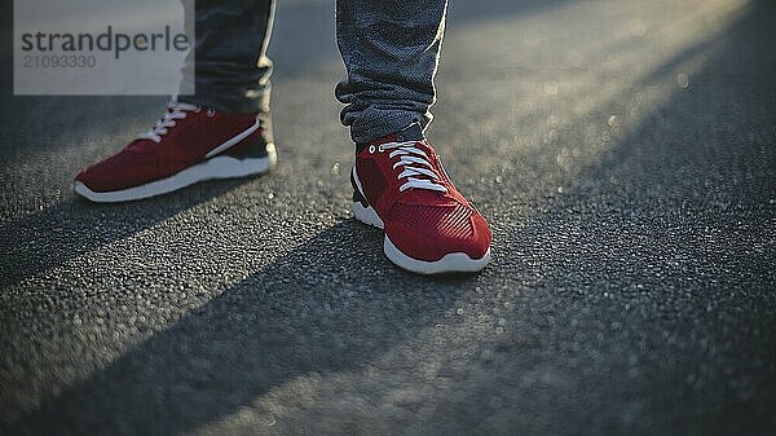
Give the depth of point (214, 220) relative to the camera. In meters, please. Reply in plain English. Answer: Point (214, 220) sits 1.785 m from the camera.
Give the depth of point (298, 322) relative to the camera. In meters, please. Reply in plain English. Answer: Point (298, 322) sits 1.504 m from the camera.
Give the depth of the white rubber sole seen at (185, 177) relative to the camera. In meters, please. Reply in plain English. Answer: The white rubber sole seen at (185, 177) sits 1.883 m from the camera.
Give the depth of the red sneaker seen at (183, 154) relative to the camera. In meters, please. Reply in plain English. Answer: The red sneaker seen at (183, 154) sits 1.879 m from the camera.
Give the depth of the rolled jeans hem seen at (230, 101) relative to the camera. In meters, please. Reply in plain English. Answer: The rolled jeans hem seen at (230, 101) sits 1.908 m from the camera.
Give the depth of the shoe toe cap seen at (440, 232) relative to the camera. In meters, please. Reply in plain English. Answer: The shoe toe cap seen at (440, 232) sits 1.605 m from the camera.
